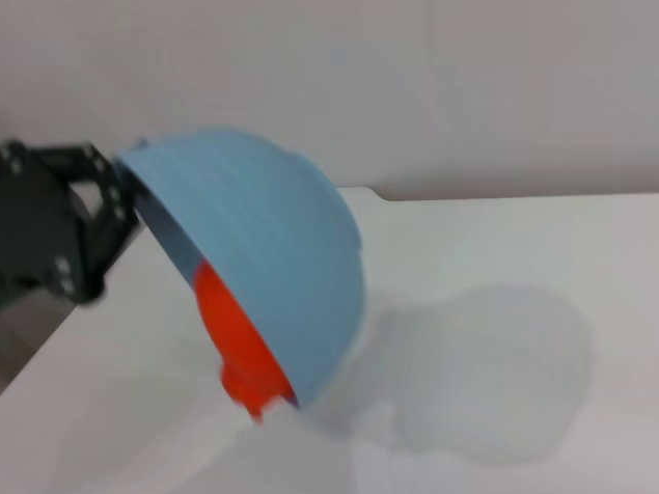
Query: How far is the table at (x=496, y=309) from where the picture was taken? Round it.
Result: 0.44 metres
Query: How far away from the viewer does the spot at pixel (x=392, y=377) sit? Round it.
Result: 0.44 metres
Query: What's the depth of the spot at pixel (x=156, y=398) in this frame? Round it.
Result: 0.59 metres
Query: what depth is the spot at pixel (x=450, y=227) at
Round it.
Result: 0.53 metres
Query: If I'm looking through this camera, how far away is the spot at pixel (x=411, y=86)? Round it.
Result: 0.52 metres
